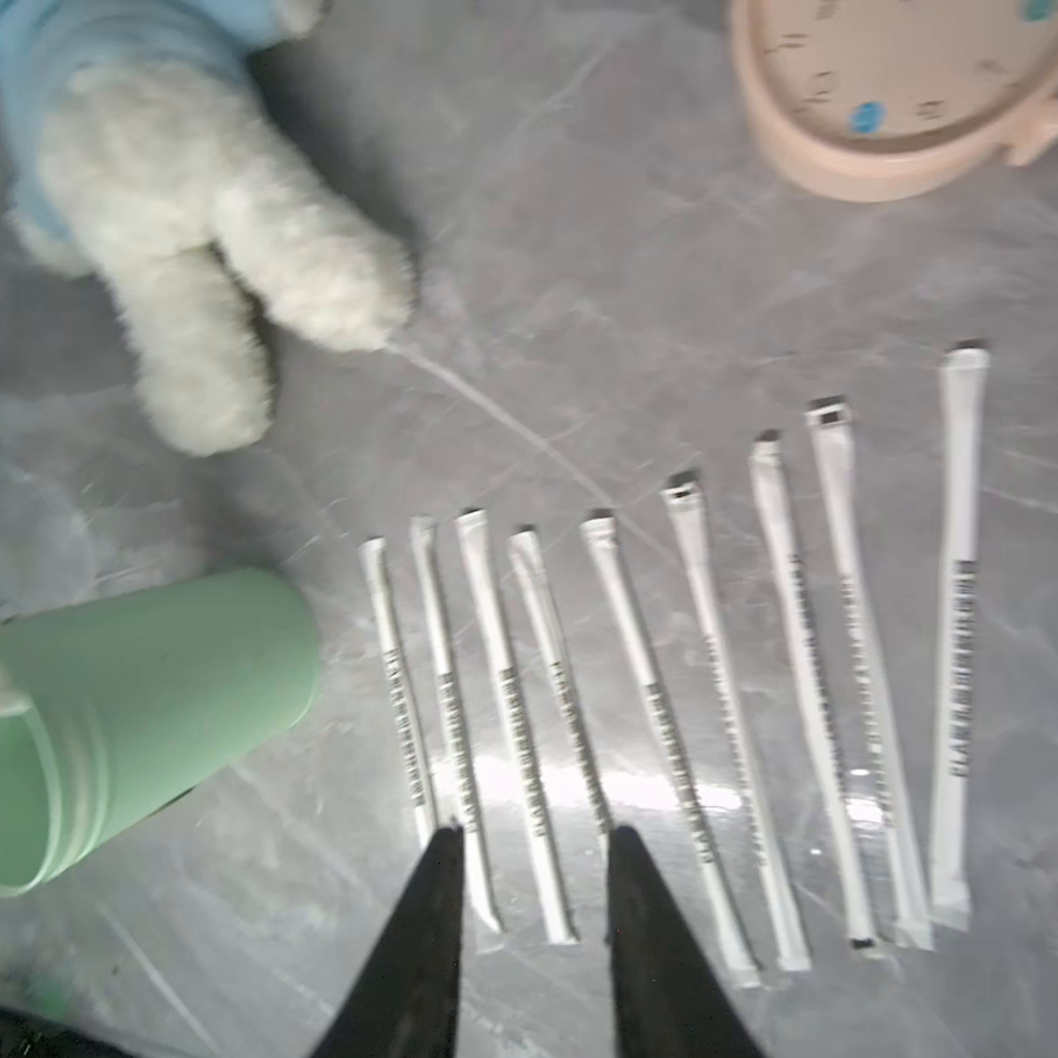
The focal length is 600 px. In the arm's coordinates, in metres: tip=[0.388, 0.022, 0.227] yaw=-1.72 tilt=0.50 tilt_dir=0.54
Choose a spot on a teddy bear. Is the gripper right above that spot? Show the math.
Teddy bear: at (165, 191)
Where the gripper would land: (663, 590)
Offset right in the image ≈ -0.228 m
Offset up in the image ≈ 0.179 m
Image right, in the arm's axes = (cos(yaw), sin(yaw)) = (cos(-1.72), sin(-1.72)) = (-0.149, -0.989)
Image up, in the arm's axes = (-sin(yaw), cos(yaw)) = (0.989, -0.149)
Move = offset right × image right + offset up × image up = -0.228 × (-0.149, -0.989) + 0.179 × (0.989, -0.149) = (0.211, 0.199) m
Goal = tip + move = (0.388, 0.022) + (0.211, 0.199) = (0.599, 0.221) m
Length of the move = √(0.211² + 0.199²) = 0.290 m
Lined up (within 0.02 m)? 0.290 ≥ 0.02, so no
